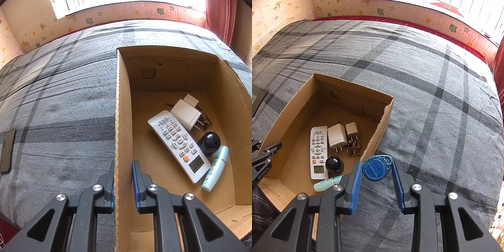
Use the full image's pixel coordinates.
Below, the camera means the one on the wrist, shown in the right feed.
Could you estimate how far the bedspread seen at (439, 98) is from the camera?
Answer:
36.3 centimeters
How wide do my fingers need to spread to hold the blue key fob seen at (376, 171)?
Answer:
2.7 centimeters
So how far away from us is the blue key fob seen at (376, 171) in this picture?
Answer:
11.7 centimeters
